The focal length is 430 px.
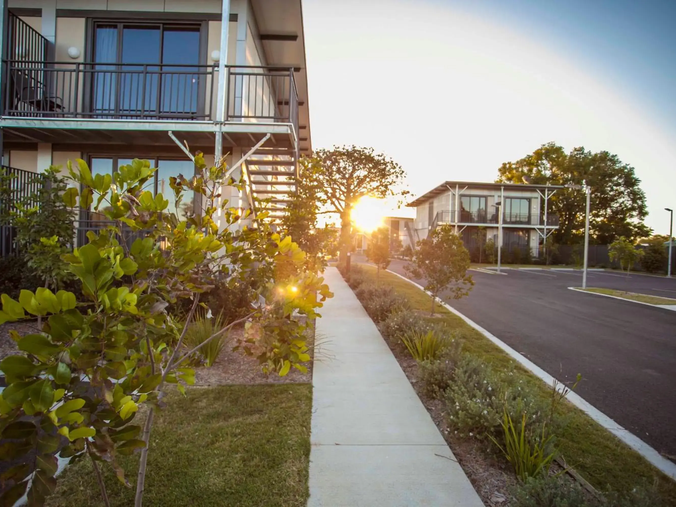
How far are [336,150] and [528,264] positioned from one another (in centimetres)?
2555

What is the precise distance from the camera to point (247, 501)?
2.88m

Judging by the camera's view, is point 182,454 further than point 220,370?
No

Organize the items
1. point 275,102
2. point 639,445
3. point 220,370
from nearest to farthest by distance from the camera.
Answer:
1. point 639,445
2. point 220,370
3. point 275,102

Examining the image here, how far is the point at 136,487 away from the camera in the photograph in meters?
2.61

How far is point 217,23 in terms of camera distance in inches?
389

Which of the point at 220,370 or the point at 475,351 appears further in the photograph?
the point at 475,351

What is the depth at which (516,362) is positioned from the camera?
21.8 feet

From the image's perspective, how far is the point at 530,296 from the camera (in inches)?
613

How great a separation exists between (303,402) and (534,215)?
43.3 metres

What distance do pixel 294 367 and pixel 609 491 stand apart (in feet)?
13.9

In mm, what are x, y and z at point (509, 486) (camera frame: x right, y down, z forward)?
(1171, 1590, 2919)

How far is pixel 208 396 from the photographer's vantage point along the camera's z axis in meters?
4.75

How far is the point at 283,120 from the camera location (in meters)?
10.3

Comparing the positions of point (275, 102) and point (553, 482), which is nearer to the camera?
point (553, 482)

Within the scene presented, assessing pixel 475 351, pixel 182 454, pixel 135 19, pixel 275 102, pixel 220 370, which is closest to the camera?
pixel 182 454

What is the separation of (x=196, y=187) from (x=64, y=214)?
5831mm

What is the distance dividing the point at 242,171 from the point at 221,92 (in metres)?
6.06

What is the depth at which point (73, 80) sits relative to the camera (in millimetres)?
9927

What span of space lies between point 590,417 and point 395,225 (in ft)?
213

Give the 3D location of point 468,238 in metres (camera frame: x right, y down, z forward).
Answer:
(12.88, -1.51, 42.11)

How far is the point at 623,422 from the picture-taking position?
182 inches

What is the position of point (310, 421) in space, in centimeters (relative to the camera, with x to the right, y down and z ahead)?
(-27, 165, 419)
